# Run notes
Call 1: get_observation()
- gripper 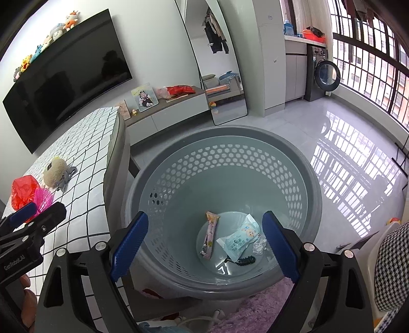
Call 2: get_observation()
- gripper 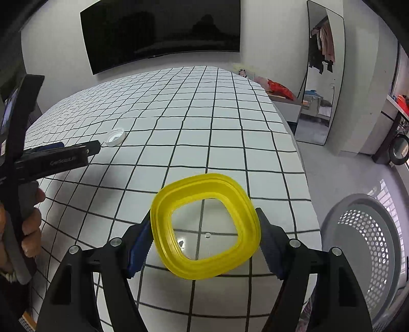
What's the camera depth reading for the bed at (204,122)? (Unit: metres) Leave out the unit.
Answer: 0.244
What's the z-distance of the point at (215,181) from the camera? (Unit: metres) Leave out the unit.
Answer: 0.114
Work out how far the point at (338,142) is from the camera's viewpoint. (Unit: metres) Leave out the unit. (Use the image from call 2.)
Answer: 1.147
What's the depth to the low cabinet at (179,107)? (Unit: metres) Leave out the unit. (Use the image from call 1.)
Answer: 1.306
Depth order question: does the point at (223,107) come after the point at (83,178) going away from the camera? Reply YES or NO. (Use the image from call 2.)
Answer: YES
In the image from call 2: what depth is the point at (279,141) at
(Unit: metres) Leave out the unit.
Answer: 0.212
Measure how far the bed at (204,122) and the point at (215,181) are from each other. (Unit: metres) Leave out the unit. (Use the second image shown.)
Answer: 0.158
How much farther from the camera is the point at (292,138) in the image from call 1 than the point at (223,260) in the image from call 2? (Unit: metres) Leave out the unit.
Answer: 1.152
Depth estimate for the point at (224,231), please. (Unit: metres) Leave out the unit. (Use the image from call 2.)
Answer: 0.136
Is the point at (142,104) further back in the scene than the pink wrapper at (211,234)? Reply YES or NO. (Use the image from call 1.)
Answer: YES
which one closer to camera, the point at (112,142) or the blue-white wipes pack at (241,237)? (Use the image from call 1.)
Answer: point at (112,142)
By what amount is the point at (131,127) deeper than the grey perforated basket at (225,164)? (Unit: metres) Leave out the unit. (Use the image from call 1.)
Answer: 0.898
